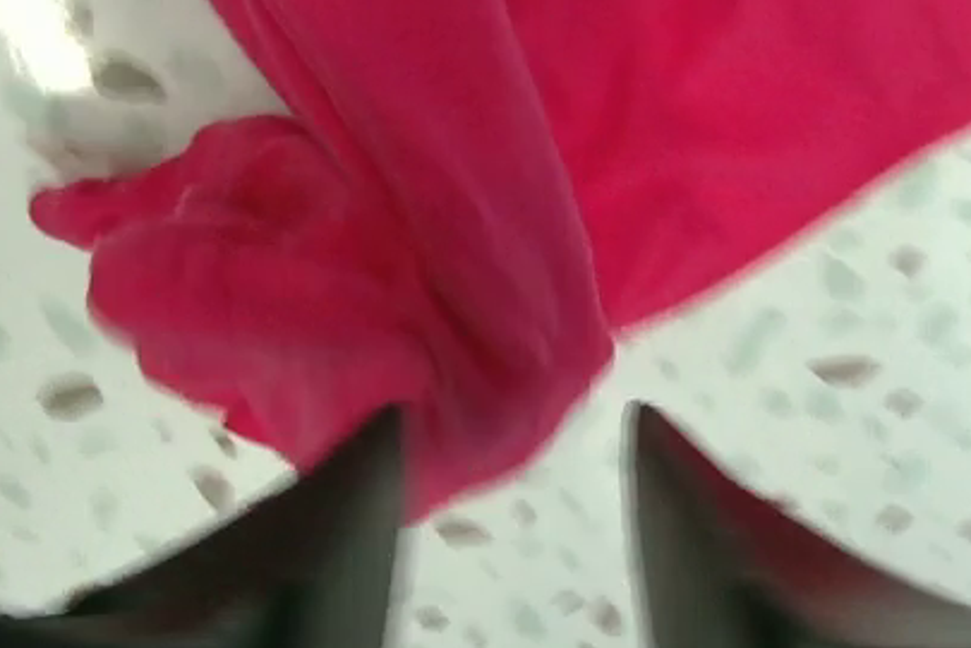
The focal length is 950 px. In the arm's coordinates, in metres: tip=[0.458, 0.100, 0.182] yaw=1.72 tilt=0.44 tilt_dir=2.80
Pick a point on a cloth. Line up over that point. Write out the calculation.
Cloth: pixel (588, 34)
Where the gripper would land: (402, 118)
Error right in the picture ≈ 0.058 m
Error up in the picture ≈ 0.024 m
Picture right, in the arm's axes = (cos(yaw), sin(yaw)) = (cos(1.72), sin(1.72)) = (-0.149, 0.989)
Picture up, in the arm's axes = (-sin(yaw), cos(yaw)) = (-0.989, -0.149)
Move = error right * picture right + error up * picture up = 0.058 * (-0.149, 0.989) + 0.024 * (-0.989, -0.149) = (-0.032, 0.054) m
New position = tip + move = (0.458, 0.100) + (-0.032, 0.054) = (0.426, 0.154) m
Distance to move = sqrt((-0.032)^2 + 0.054^2) = 0.063 m
Already lined up (within 0.02 m)? 0.063 >= 0.02, so no
